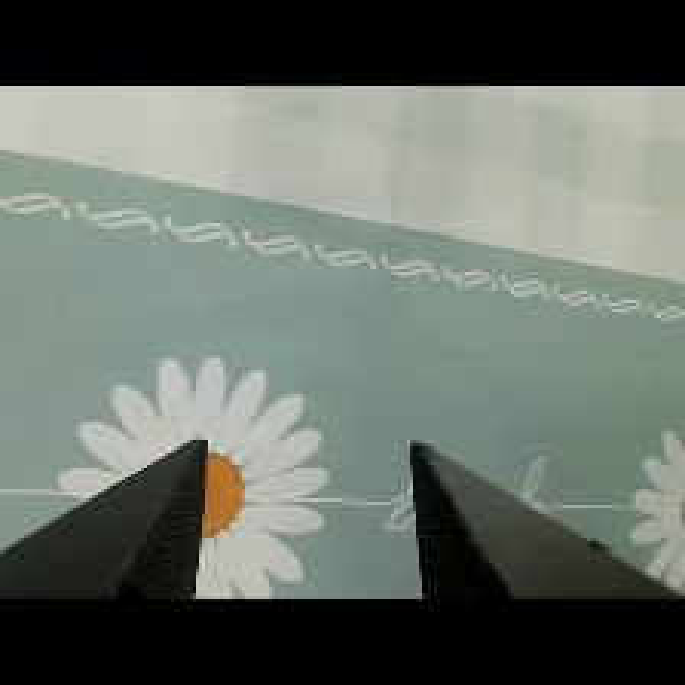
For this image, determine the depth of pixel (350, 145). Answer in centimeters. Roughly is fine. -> about 34 centimeters
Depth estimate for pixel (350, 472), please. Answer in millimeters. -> about 345 millimeters
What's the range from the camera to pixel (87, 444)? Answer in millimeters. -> about 297 millimeters
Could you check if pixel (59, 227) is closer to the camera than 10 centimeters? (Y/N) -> N
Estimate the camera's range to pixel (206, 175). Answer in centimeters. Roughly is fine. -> about 31 centimeters
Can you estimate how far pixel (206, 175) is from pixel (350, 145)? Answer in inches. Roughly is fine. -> about 3 inches
